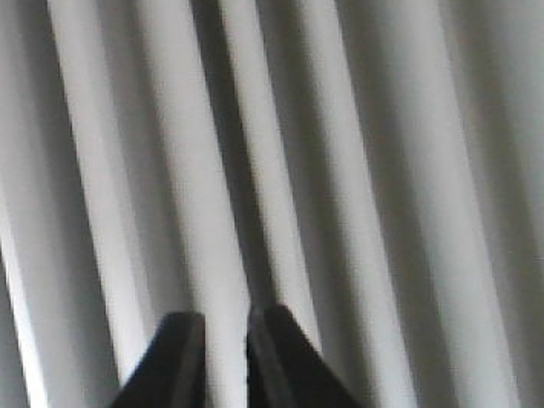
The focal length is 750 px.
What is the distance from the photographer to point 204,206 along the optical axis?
73.0cm

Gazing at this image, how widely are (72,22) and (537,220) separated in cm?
48.4

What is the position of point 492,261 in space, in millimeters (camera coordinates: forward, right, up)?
(751, 215, -56)

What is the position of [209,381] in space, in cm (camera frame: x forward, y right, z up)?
(75.9, -6.3, -17.7)

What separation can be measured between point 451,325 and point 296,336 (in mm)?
674

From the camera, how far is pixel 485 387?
741mm

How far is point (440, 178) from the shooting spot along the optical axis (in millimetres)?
727

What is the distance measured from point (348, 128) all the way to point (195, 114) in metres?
0.148

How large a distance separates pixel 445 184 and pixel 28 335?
0.432 metres

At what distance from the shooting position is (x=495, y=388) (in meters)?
0.736

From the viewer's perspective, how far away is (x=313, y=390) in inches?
3.49

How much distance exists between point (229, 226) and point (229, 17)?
0.202 m

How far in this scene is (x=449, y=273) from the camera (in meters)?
0.739

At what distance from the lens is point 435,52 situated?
71.3cm

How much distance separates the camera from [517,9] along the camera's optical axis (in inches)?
28.11

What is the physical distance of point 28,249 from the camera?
29.06 inches

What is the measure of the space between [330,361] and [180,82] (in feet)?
1.023

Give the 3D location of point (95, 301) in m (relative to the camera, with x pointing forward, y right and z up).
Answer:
(0.773, -0.182, -0.100)
